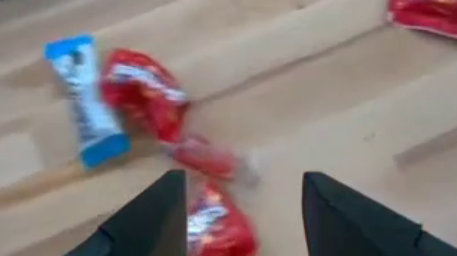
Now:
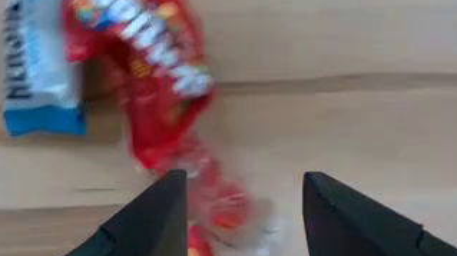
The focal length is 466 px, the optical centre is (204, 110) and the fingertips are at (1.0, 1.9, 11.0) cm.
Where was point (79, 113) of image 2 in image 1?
[124, 135]
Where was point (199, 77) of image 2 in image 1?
[180, 92]
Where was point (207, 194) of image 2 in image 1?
[207, 157]
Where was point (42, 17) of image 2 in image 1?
[91, 96]
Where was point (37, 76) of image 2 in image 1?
[97, 122]
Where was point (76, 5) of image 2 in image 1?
[107, 79]
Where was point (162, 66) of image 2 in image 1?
[157, 88]
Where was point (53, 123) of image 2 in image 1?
[112, 147]
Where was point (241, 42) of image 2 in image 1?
[196, 77]
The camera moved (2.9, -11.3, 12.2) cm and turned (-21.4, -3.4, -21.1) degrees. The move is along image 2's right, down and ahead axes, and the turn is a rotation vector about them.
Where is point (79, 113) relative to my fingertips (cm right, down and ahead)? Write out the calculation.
Same point in image 1: (124, 135)
Lens distortion: small
Corrected for the turn = (124, 135) rotated by (21.4, 3.4, 21.1) degrees = (177, -68)
Shift in y = -68 - 113 = -181 px
Pixels from centre = -68 - 110 = -178 px
Depth = (focal length · move down - pixels from centre · move ahead) / shift = (466 · (-11.3) - (-178) · 12.2) / (-181) = (-5265.8 - (-2171.6)) / (-181) = -3094.2 / (-181) = 17.1 cm
Right of the camera = (x - centre x) · depth / focal length = (79 - 204) · 17.1 / 466 = -4.6 cm
Down from the camera = (y - centre y) · depth / focal length = (113 - 110) · 17.1 / 466 = 0.1 cm
Offset = (right, down, depth) - fingertips = (-4.6, 0.1, 17.1) - (1.0, 1.9, 11.0) = (-5.6, -1.8, 6.1) cm
If I closed now, would that point be between the fingertips? no
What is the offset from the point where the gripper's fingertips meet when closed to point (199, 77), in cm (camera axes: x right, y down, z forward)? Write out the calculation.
Same point in image 1: (180, 92)
Lens distortion: small
Corrected for the turn = (180, 92) rotated by (21.4, 3.4, 21.1) degrees = (249, -93)
Shift in y = -93 - 77 = -170 px
Pixels from centre = -93 - 110 = -203 px
Depth = (focal length · move down - pixels from centre · move ahead) / shift = (466 · (-11.3) - (-203) · 12.2) / (-170) = (-5265.8 - (-2476.6)) / (-170) = -2789.2 / (-170) = 16.4 cm
Right of the camera = (x - centre x) · depth / focal length = (199 - 204) · 16.4 / 466 = -0.2 cm
Down from the camera = (y - centre y) · depth / focal length = (77 - 110) · 16.4 / 466 = -1.2 cm
Offset = (right, down, depth) - fingertips = (-0.2, -1.2, 16.4) - (1.0, 1.9, 11.0) = (-1.2, -3.1, 5.4) cm
If I closed now, would that point be between the fingertips? no
